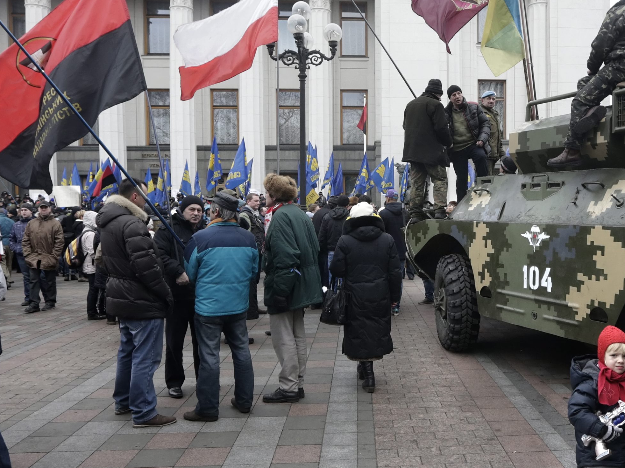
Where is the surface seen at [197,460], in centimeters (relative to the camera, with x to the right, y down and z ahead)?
(-78, 159, 513)

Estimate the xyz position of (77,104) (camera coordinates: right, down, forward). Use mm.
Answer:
(-1905, -1065, 6309)

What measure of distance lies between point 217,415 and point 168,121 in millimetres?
32169

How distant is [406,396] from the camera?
6.50 meters

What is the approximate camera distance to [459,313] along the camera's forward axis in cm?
805

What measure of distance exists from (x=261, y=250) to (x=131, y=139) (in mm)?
26524

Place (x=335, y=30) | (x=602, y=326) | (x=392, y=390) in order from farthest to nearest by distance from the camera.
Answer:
(x=335, y=30)
(x=392, y=390)
(x=602, y=326)

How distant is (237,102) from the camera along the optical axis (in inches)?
1419

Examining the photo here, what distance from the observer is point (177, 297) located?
667 cm

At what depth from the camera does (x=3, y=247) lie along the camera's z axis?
1697cm

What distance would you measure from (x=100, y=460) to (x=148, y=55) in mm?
33647

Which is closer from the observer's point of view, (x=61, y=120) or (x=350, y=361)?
(x=61, y=120)

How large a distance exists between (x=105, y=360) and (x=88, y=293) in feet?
19.3

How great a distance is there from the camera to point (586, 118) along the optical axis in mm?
6159

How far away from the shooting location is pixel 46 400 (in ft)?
23.1

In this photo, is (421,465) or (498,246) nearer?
(421,465)

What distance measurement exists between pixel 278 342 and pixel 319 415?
0.81m

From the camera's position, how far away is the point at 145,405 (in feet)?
19.8

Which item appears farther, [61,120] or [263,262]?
[263,262]

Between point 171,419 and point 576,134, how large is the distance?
14.2 feet

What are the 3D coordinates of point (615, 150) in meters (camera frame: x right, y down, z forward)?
(2.68, -0.74, 6.02)

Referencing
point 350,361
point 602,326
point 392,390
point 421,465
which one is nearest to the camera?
point 421,465

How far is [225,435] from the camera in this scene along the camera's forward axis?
18.7 ft
